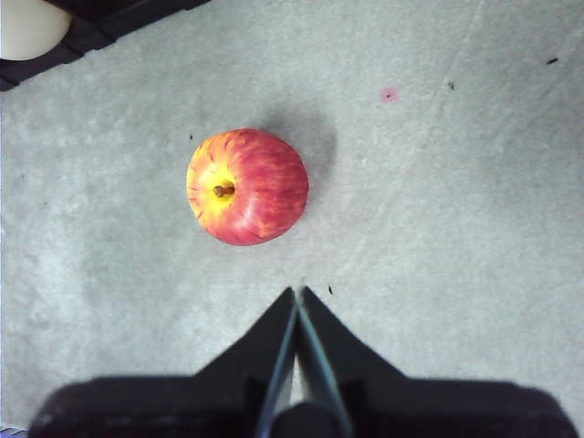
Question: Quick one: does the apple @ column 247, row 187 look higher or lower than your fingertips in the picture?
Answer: Higher

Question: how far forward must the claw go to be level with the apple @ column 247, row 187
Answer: Around 4.3 inches

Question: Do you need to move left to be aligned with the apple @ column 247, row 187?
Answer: Yes

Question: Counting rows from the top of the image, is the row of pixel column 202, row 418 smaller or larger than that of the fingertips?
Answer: Larger

